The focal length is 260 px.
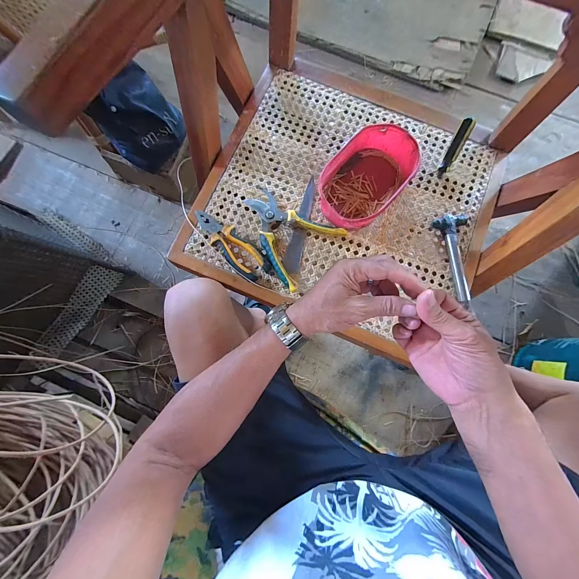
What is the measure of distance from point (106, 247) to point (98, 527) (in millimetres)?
911

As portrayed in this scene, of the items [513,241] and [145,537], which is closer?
[145,537]

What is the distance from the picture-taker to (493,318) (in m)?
0.92

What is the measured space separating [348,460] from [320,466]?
0.168ft

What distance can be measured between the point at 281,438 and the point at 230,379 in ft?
0.47

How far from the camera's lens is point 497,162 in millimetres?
493

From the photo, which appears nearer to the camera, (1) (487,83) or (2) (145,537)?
(2) (145,537)

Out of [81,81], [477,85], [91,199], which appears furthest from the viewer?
[477,85]

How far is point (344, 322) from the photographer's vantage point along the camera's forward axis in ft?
0.96

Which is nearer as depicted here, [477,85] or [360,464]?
[360,464]

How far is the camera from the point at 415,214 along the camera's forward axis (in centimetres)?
47.3

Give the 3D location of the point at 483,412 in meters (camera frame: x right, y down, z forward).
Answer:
(0.191, 0.122, 0.259)

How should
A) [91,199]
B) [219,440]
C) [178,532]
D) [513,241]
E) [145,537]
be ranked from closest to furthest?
1. [145,537]
2. [219,440]
3. [513,241]
4. [178,532]
5. [91,199]

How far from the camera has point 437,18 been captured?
102.7 cm

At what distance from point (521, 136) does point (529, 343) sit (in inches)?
28.48

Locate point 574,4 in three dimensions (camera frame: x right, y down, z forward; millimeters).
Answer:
(357, -357, 328)

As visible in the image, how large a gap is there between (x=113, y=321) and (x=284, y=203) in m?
0.78

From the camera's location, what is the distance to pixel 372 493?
0.32m

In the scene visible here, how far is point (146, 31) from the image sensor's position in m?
0.27

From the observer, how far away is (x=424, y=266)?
1.485ft

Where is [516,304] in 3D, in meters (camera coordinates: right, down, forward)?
(0.793, 0.054, 0.916)

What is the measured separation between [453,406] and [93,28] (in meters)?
0.49

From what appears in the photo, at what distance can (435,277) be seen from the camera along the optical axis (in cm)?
45.0
